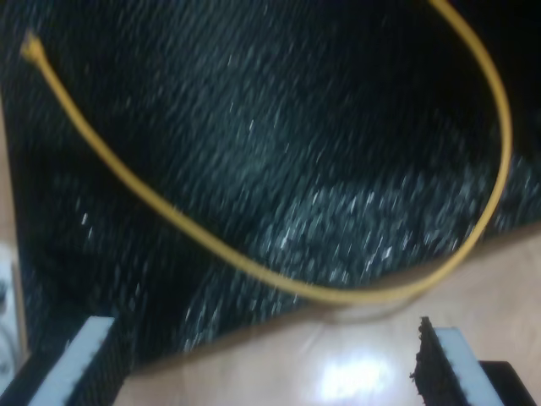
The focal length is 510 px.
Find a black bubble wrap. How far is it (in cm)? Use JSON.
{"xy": [322, 131], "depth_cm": 41.3}
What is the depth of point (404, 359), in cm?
41.0
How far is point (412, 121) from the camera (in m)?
0.412
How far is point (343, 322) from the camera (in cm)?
42.1
